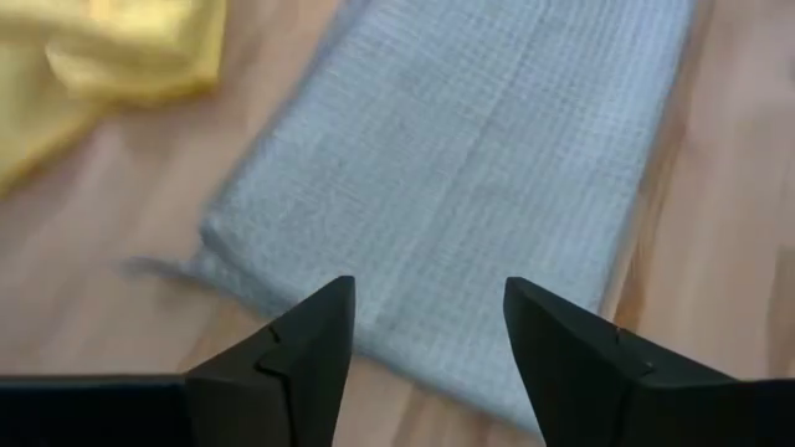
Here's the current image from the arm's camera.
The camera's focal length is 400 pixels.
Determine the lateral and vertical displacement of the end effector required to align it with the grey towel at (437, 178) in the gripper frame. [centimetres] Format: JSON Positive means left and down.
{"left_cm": -1.0, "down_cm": -0.5}
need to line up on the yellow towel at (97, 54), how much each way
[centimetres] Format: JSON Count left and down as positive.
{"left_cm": 14.8, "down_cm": -6.8}
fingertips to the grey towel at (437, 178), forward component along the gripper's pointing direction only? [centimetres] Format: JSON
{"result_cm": 12.4}
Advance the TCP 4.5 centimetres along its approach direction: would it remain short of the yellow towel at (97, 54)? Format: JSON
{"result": true}
